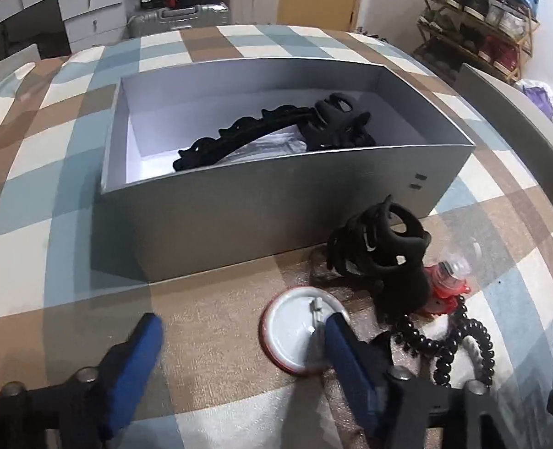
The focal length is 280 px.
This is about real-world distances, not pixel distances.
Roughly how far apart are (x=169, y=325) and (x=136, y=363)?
0.128 feet

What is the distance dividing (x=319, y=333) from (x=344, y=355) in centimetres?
2.9

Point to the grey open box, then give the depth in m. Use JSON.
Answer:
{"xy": [256, 205], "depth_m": 0.106}

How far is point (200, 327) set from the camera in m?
0.116

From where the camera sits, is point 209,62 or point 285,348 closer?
point 285,348

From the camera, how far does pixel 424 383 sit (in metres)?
0.067

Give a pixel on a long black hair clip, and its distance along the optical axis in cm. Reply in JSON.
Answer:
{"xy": [243, 136], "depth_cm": 16.8}

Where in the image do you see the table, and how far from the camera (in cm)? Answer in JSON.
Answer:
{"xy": [13, 218], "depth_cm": 13.3}

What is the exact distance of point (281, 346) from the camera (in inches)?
4.43

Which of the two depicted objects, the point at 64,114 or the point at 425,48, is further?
the point at 425,48

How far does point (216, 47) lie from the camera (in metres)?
0.322

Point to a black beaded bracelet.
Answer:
(453, 347)

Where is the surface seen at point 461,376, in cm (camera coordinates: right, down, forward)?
(10.5, 7.9, 11.4)

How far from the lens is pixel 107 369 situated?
0.065m

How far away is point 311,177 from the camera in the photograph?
4.09 inches

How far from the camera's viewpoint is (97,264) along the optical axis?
0.126 metres

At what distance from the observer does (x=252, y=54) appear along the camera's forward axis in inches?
12.32

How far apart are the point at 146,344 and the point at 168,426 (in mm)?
40

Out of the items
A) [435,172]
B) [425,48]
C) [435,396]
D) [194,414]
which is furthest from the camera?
[425,48]

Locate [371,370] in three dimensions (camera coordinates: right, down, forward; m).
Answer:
(0.030, 0.044, 0.075)

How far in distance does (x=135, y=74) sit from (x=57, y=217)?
101 millimetres
